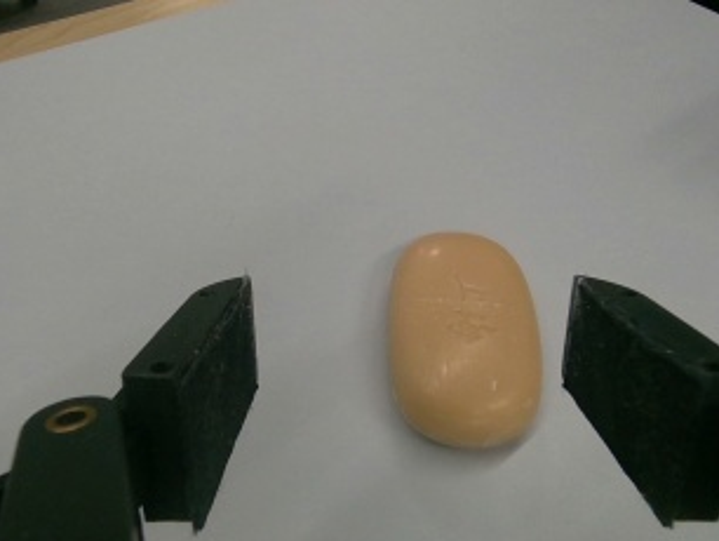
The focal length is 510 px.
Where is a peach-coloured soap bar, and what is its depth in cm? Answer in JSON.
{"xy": [468, 342], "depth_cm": 18.4}
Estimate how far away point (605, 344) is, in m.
0.09
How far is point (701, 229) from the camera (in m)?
0.26
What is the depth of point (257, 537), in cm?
16.5
